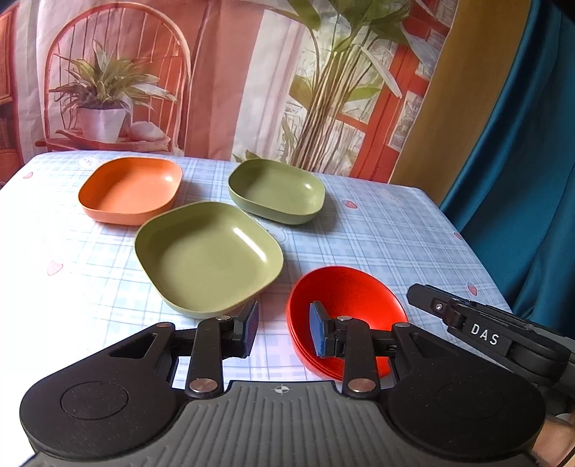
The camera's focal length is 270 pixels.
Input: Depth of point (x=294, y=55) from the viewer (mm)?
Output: 451 mm
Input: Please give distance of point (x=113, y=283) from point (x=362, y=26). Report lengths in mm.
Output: 618 mm
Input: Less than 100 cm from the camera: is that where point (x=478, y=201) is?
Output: yes
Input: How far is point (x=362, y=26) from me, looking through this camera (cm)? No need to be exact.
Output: 40 cm
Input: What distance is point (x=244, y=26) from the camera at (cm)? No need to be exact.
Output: 40 cm
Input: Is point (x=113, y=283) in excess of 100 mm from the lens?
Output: yes
